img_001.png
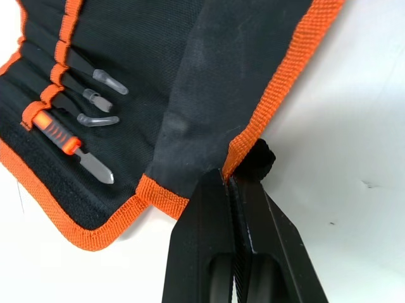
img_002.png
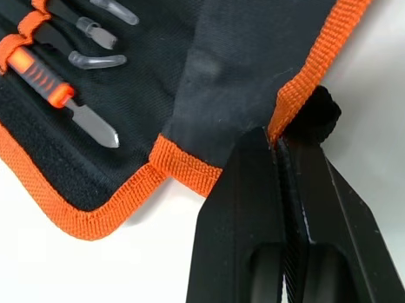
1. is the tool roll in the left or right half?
left
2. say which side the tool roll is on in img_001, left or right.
left
